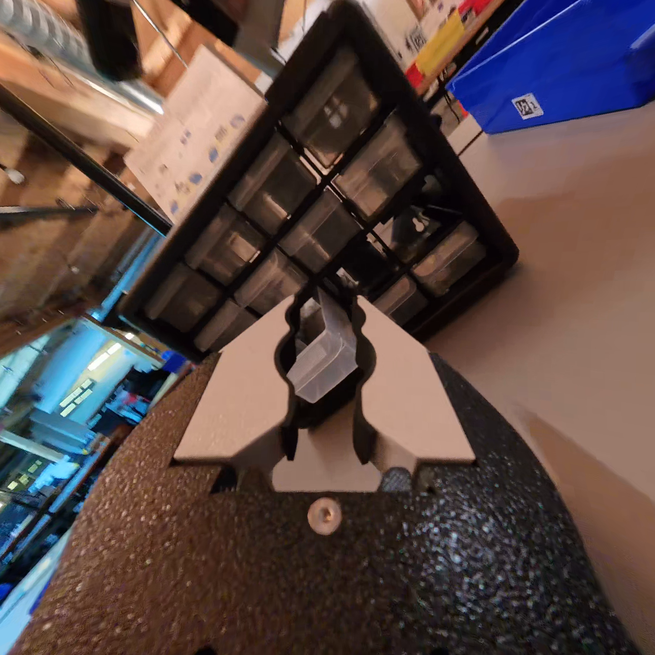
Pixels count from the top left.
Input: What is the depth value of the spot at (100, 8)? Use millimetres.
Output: 209 millimetres
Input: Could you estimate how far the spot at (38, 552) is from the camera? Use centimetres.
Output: 309.9 centimetres
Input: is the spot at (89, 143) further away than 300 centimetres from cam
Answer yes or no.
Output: Yes
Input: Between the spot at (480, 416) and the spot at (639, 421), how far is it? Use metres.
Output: 0.106 metres
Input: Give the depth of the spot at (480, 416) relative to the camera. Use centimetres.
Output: 7.4 centimetres
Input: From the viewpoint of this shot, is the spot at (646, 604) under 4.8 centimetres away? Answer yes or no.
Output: No
